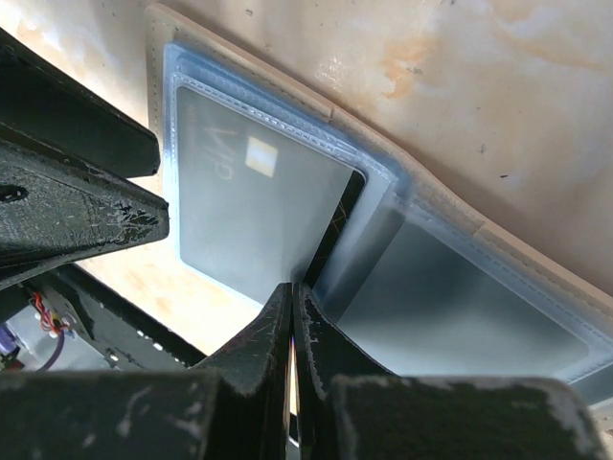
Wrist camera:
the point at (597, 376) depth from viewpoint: 95 millimeters
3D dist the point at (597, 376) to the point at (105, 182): 123 millimeters
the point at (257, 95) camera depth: 106 millimeters
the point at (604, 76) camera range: 69 millimeters
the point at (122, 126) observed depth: 120 millimeters
